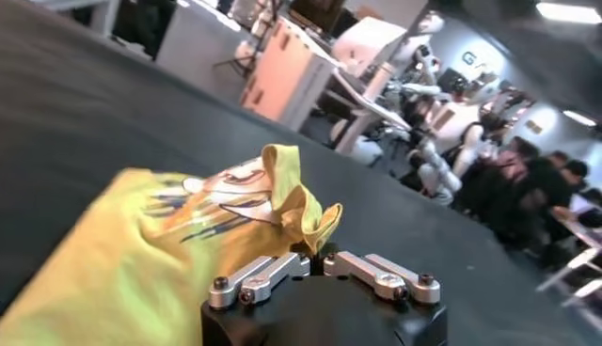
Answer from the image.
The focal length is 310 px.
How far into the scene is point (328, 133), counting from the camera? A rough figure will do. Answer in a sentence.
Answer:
Point (328, 133) is at a depth of 3.53 m.
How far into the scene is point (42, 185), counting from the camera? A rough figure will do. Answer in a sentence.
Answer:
Point (42, 185) is at a depth of 0.26 m.
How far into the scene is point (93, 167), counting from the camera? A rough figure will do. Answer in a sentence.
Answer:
Point (93, 167) is at a depth of 0.30 m.
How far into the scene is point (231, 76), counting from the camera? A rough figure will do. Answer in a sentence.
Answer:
Point (231, 76) is at a depth of 3.29 m.
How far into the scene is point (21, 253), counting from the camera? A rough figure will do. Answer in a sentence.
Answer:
Point (21, 253) is at a depth of 0.21 m.
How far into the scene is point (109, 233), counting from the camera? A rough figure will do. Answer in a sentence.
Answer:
Point (109, 233) is at a depth of 0.22 m.
